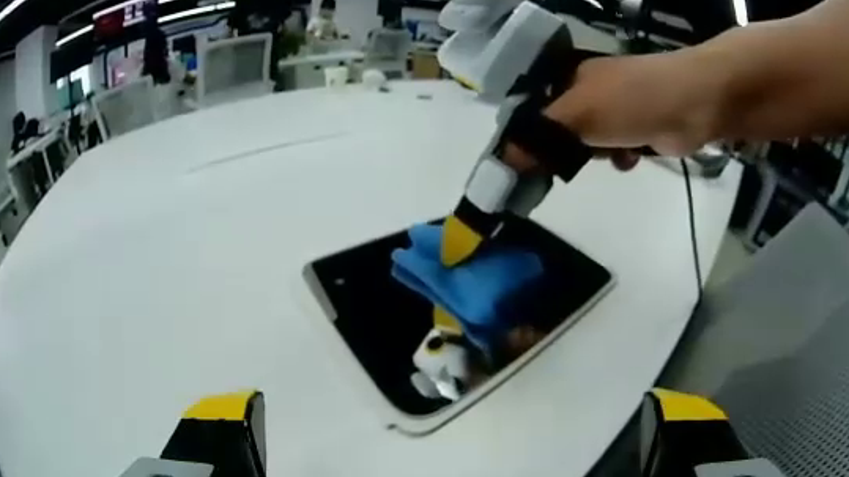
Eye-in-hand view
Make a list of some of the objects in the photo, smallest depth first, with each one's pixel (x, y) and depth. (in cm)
- black tablet: [381, 321]; 22.0 cm
- white cup: [336, 77]; 96.0 cm
- grey mesh chair: [238, 65]; 151.3 cm
- grey mesh chair: [388, 49]; 298.4 cm

